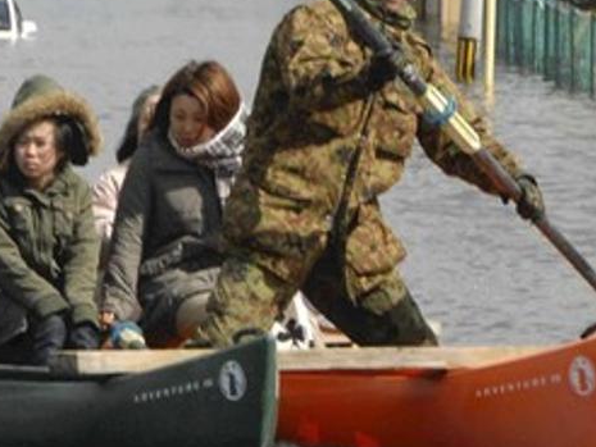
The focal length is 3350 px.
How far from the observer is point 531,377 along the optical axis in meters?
11.9

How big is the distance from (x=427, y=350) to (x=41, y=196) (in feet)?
5.27

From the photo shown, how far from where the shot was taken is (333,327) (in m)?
13.7

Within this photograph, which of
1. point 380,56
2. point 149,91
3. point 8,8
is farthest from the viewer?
point 8,8

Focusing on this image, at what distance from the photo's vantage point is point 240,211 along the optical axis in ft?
38.7

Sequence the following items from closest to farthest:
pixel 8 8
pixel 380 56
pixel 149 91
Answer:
pixel 380 56
pixel 149 91
pixel 8 8

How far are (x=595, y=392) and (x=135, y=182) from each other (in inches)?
80.2

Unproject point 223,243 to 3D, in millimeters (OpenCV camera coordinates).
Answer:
(-268, 74, 12077)

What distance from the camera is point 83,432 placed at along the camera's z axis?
1203 cm

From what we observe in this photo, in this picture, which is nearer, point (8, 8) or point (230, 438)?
point (230, 438)

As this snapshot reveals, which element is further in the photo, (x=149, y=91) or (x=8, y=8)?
(x=8, y=8)

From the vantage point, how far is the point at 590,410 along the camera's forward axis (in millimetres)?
11930

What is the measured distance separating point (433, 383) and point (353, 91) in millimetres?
1350

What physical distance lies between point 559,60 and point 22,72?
22.0 feet

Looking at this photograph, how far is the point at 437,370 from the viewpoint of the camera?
12170 mm

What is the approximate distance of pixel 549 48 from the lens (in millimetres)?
36358

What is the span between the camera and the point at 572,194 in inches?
964

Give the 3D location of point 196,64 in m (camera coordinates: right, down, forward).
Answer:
(-0.38, -0.60, 12.61)

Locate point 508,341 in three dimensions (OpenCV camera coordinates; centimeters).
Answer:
(105, 59, 1685)

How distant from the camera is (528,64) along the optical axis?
125 ft

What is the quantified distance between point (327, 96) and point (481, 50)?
910 inches

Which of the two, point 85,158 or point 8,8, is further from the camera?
point 8,8

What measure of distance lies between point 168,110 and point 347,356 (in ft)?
3.88
